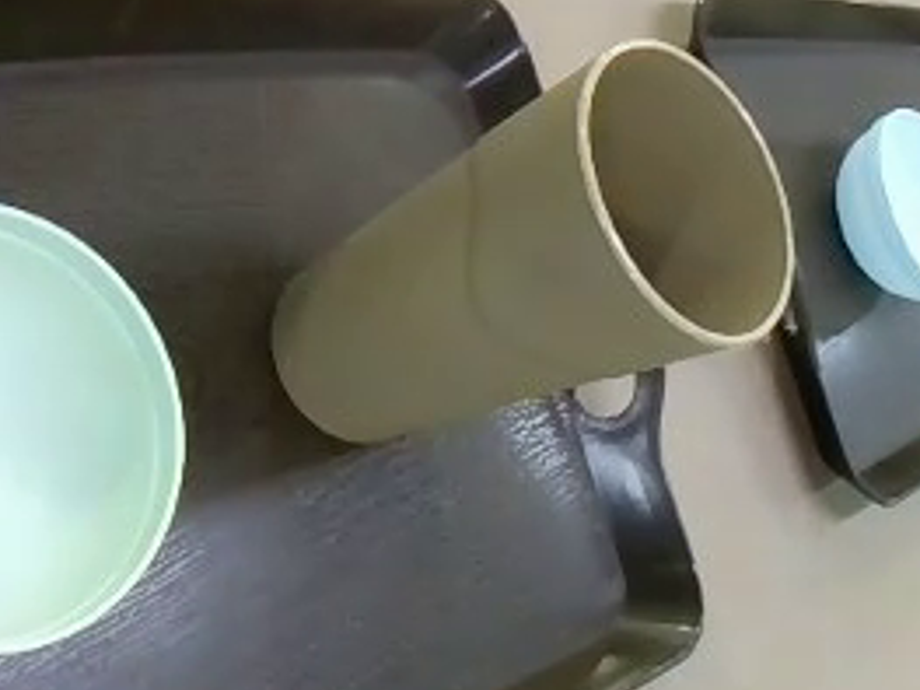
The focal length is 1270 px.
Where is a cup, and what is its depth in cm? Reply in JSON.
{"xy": [606, 236], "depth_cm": 31.0}
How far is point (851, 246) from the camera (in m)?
0.724
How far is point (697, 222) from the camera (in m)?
0.376
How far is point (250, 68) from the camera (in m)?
0.448
